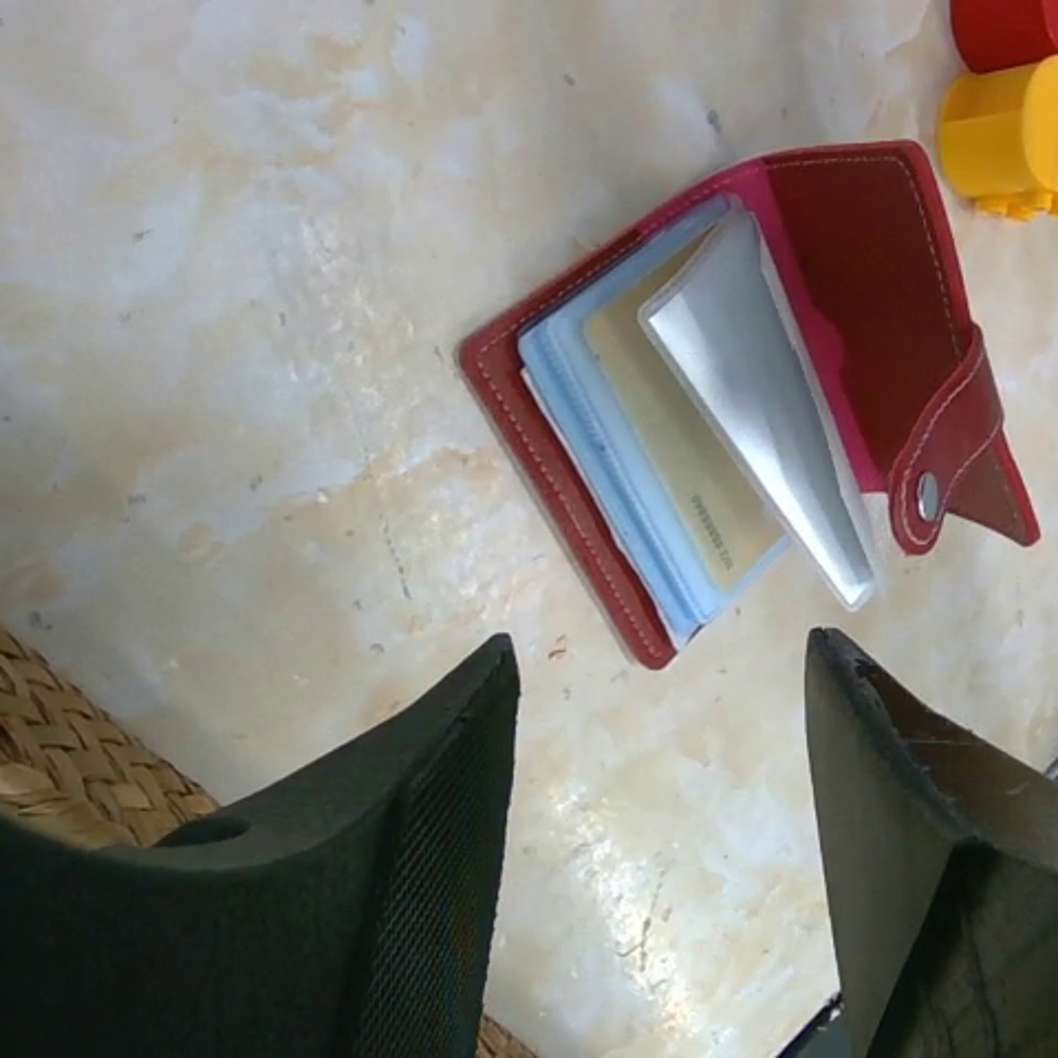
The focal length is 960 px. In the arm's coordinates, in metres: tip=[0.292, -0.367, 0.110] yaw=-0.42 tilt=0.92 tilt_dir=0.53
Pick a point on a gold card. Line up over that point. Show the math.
Gold card: pixel (732, 530)
Where the gripper would land: (422, 558)
Error right in the image ≈ 0.084 m
Error up in the image ≈ 0.000 m
Image right, in the arm's axes = (cos(yaw), sin(yaw)) = (cos(-0.42), sin(-0.42)) = (0.913, -0.408)
Image up, in the arm's axes = (-sin(yaw), cos(yaw)) = (0.408, 0.913)
Move = error right · image right + error up · image up = 0.084 · (0.913, -0.408) + 0.000 · (0.408, 0.913) = (0.077, -0.034) m
Target = tip + move = (0.292, -0.367) + (0.077, -0.034) = (0.369, -0.401) m
Distance to move = √(0.077² + (-0.034)²) = 0.084 m
Already lined up (within 0.02 m)? 0.084 ≥ 0.02, so no
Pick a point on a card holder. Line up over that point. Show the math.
Card holder: pixel (843, 203)
Where the gripper would land: (422, 558)
Error right in the image ≈ 0.087 m
Error up in the image ≈ 0.083 m
Image right, in the arm's axes = (cos(yaw), sin(yaw)) = (cos(-0.42), sin(-0.42)) = (0.913, -0.408)
Image up, in the arm's axes = (-sin(yaw), cos(yaw)) = (0.408, 0.913)
Move = error right · image right + error up · image up = 0.087 · (0.913, -0.408) + 0.083 · (0.408, 0.913) = (0.113, 0.040) m
Target = tip + move = (0.292, -0.367) + (0.113, 0.040) = (0.405, -0.327) m
Distance to move = √(0.113² + 0.040²) = 0.120 m
Already lined up (within 0.02 m)? 0.120 ≥ 0.02, so no
